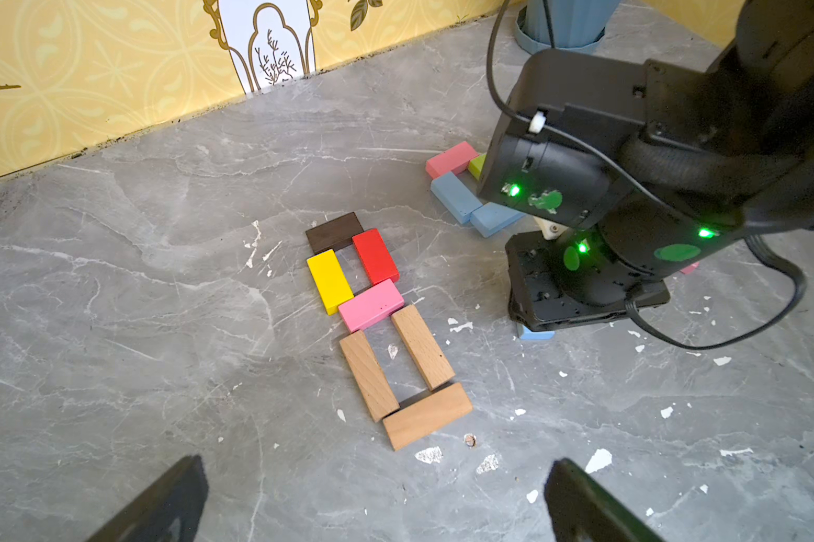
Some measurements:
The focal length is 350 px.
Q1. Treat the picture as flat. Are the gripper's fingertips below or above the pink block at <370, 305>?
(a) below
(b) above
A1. a

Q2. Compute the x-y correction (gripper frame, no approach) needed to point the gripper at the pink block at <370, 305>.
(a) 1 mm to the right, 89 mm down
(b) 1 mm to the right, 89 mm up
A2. a

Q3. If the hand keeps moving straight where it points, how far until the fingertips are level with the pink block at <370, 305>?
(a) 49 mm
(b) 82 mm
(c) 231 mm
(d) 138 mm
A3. c

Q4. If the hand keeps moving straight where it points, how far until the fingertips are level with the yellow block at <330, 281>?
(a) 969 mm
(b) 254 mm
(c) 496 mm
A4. b

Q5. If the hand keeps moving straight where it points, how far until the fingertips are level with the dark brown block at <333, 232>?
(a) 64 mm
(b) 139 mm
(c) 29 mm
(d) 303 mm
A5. d

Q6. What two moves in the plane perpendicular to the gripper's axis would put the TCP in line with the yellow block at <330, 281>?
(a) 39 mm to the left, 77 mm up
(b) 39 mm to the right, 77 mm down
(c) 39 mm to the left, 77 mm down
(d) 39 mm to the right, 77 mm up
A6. c

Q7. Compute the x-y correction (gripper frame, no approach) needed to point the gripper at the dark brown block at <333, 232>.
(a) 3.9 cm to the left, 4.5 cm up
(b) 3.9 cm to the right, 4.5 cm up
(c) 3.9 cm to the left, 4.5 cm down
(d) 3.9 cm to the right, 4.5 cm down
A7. c

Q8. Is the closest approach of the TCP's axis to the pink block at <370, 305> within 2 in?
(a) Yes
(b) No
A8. b

